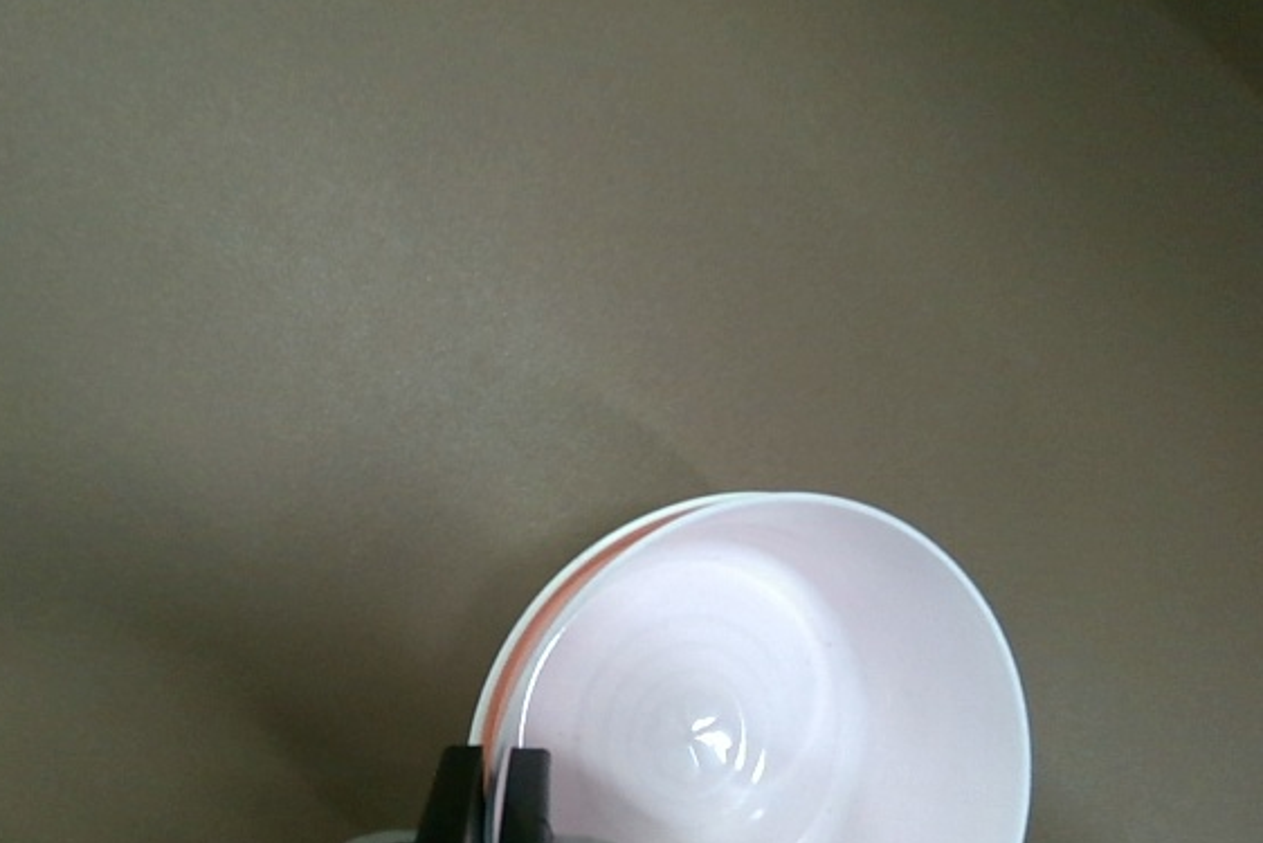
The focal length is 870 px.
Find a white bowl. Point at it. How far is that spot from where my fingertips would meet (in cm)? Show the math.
Where the fingertips would meet: pixel (496, 800), depth ≈ 16.4 cm
White bowl: pixel (765, 684), depth ≈ 19.8 cm
Ahead = object depth - fingertip depth = 19.8 - 16.4 = 3.4 cm
Right of the fingertips ≈ 5.9 cm
Down from the fingertips ≈ -1.4 cm
Total distance = sqrt(ahead^2 + right^2 + down^2) = sqrt(3.4^2 + 5.9^2 + (-1.4)^2) = 7.0 cm
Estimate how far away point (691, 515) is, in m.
0.17
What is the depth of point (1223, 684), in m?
0.24
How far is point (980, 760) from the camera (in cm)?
17.5
